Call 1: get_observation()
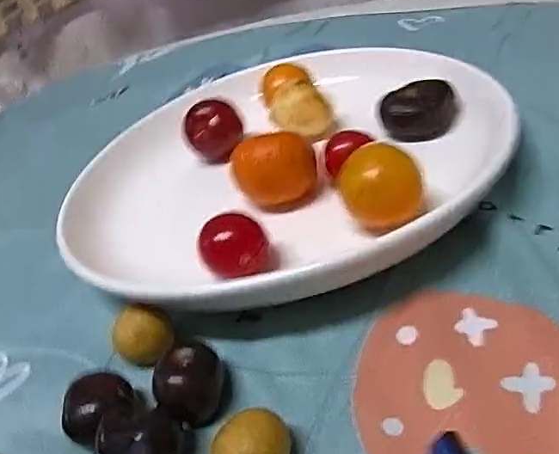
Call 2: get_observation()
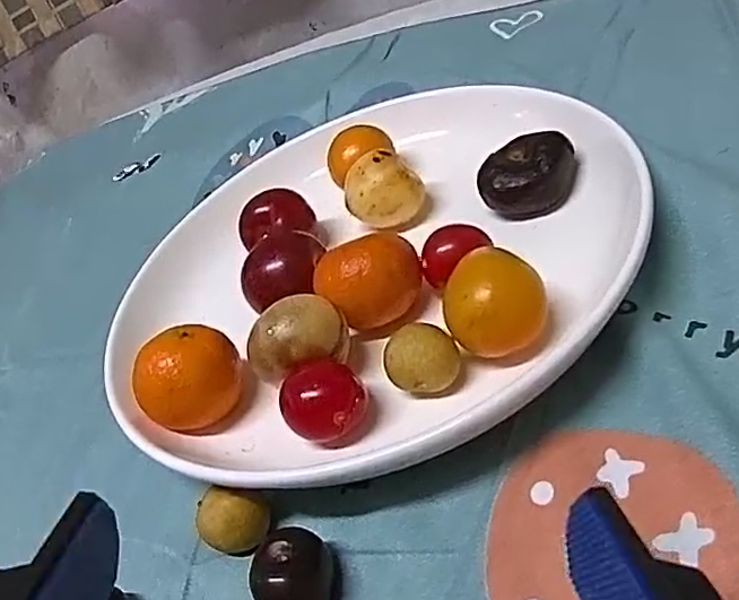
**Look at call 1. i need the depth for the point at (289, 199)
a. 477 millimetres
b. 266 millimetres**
b.

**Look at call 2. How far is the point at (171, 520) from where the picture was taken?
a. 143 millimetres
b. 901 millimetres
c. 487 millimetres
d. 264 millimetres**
d.

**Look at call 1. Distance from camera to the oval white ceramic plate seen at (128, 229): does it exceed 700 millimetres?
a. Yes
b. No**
b.

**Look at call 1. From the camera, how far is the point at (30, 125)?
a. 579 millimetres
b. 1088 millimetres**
a.

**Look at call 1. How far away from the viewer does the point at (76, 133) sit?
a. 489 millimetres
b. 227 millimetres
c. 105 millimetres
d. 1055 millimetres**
a.

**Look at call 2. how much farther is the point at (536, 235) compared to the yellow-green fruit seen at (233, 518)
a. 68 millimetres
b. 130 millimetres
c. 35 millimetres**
a.

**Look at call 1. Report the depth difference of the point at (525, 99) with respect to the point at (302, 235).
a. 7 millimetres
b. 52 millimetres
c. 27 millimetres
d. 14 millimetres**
b.

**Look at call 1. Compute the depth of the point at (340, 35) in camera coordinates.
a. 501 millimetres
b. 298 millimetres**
a.

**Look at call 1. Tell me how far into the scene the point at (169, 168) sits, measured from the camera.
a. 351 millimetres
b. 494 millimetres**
a.

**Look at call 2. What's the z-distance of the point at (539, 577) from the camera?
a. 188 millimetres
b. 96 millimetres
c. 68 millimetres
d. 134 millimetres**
a.

